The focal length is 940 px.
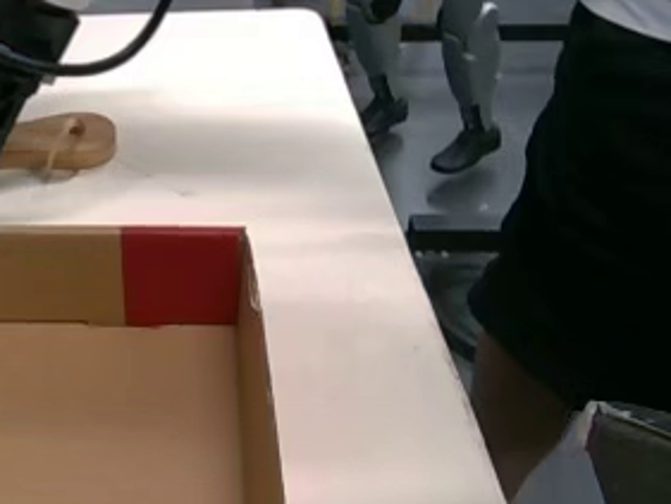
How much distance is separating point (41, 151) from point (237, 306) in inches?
6.68

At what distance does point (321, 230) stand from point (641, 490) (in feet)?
1.205

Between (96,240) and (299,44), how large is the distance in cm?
34.3

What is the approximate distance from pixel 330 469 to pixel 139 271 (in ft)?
0.352

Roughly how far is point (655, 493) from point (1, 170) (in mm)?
438

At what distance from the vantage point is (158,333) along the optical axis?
37.6 cm

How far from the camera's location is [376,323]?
0.404 metres

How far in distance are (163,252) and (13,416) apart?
85 millimetres

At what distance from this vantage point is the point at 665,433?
9.2 cm

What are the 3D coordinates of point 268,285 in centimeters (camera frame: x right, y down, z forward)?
(-3.0, 1.5, 41.6)

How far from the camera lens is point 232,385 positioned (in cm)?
35.6

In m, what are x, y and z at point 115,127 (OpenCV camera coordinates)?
(-0.120, -0.068, 0.511)

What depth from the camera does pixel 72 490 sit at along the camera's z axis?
303 millimetres

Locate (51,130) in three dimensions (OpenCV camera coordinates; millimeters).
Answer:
(-153, -66, 499)

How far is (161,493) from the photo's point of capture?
0.308 metres

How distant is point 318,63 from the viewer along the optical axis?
0.642m

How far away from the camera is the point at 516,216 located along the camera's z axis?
831mm

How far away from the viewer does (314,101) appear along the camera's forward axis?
1.922 feet
